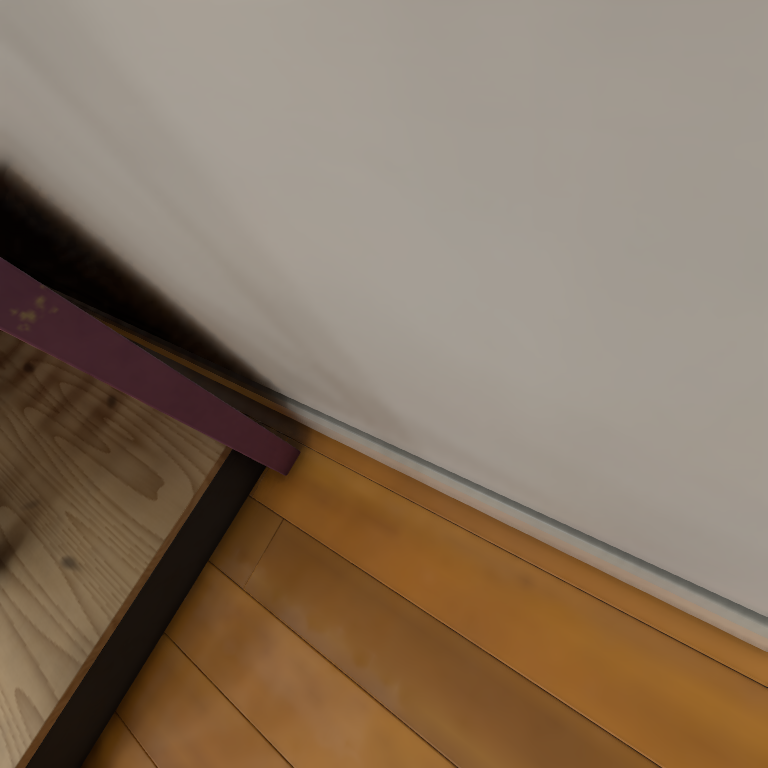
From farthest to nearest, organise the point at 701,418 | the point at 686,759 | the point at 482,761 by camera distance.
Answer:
the point at 482,761, the point at 686,759, the point at 701,418

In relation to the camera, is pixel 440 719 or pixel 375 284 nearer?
pixel 375 284

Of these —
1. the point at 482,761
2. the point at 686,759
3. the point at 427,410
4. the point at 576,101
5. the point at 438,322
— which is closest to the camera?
the point at 576,101

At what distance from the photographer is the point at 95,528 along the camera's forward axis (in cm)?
61.0

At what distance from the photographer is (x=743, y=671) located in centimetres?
40.6

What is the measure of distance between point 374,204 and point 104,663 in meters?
0.689

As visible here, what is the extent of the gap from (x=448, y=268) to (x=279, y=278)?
4.56 inches

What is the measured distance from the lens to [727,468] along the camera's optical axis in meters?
0.167

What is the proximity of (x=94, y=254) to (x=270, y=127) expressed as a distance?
382mm

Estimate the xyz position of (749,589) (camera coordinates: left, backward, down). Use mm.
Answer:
(-262, -300, 147)

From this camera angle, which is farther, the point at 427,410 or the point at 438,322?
the point at 427,410

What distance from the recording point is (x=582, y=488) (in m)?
0.287

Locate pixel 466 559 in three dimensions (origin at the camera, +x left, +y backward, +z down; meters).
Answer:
(-0.104, -0.529, 0.222)

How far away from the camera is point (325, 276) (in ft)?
0.642

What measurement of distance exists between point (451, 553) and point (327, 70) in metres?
0.537

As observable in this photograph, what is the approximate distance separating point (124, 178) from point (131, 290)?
0.315 metres

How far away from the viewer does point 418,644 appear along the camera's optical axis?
0.504 meters

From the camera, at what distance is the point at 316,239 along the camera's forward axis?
0.170 metres

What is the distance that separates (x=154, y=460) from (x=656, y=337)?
677 mm

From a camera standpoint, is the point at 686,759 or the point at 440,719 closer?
the point at 686,759

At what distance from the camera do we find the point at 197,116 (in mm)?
138

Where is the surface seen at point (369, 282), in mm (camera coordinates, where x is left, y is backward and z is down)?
(6, -179, -43)

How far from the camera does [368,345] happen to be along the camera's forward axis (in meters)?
0.249
